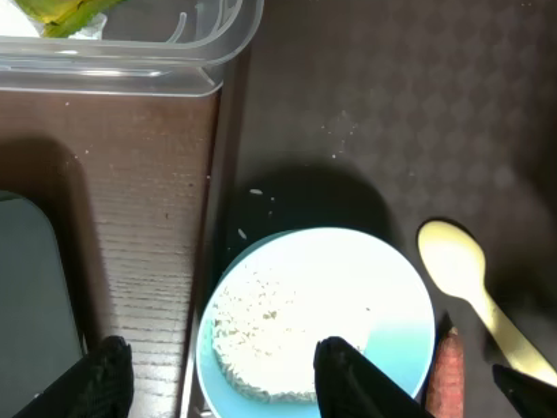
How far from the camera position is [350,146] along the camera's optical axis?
0.26m

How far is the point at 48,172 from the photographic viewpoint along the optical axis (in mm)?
218

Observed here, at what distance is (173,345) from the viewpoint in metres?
0.25

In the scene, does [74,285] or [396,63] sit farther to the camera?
[396,63]

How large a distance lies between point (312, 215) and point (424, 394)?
136mm

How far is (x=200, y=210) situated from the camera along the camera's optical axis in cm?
24.1

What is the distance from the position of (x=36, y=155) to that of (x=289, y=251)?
142 mm

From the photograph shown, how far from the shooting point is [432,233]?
277mm

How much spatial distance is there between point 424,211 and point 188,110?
0.15 meters

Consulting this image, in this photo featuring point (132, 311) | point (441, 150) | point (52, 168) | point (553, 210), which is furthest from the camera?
point (553, 210)

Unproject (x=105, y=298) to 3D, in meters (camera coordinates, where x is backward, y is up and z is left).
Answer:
(-0.236, -0.050, 0.096)

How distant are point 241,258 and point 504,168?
0.17 m

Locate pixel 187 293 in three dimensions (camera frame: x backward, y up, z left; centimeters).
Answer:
(-24.7, -4.8, 5.2)

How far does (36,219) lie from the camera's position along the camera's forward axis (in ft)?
0.71

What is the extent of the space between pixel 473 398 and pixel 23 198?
30.3cm

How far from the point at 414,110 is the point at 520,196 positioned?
0.09 m

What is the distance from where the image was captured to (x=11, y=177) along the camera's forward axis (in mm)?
214

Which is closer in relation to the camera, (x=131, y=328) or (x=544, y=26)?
(x=131, y=328)

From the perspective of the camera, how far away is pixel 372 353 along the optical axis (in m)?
0.26

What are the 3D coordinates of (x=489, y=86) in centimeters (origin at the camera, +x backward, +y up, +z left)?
(-27.1, 7.1, -12.0)

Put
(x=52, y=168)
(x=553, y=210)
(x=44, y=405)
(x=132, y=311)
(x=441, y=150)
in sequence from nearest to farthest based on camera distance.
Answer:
(x=44, y=405), (x=52, y=168), (x=132, y=311), (x=441, y=150), (x=553, y=210)

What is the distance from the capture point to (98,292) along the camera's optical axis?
0.771 ft
